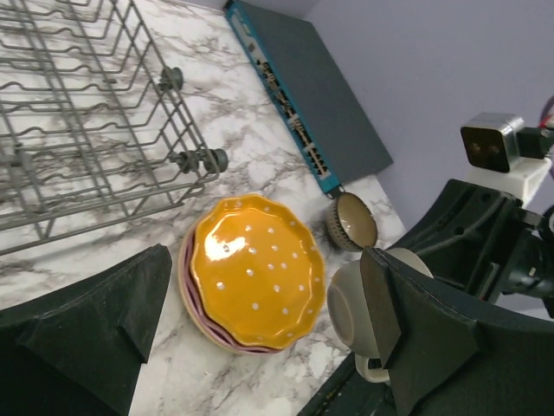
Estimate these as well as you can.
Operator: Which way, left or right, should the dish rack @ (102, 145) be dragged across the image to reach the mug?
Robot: right
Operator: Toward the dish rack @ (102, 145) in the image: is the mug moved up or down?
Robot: up
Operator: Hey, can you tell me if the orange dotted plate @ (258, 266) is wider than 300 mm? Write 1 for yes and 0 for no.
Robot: 0
